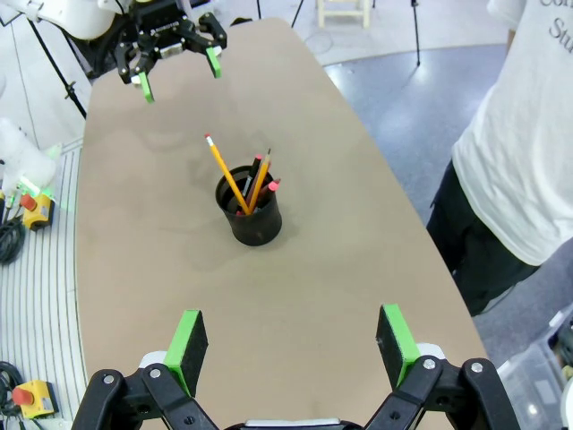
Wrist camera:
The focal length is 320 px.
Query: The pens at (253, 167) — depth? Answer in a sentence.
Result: The pens at (253, 167) sits 436 millimeters from the camera.
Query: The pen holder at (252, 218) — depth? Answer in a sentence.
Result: The pen holder at (252, 218) sits 431 millimeters from the camera.
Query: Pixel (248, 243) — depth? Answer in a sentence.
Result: Pixel (248, 243) sits 497 millimeters from the camera.
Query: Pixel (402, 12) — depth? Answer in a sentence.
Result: Pixel (402, 12) sits 2595 millimeters from the camera.
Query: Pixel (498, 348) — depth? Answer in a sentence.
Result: Pixel (498, 348) sits 1202 millimeters from the camera.
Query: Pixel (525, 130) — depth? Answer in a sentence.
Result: Pixel (525, 130) sits 423 millimeters from the camera.
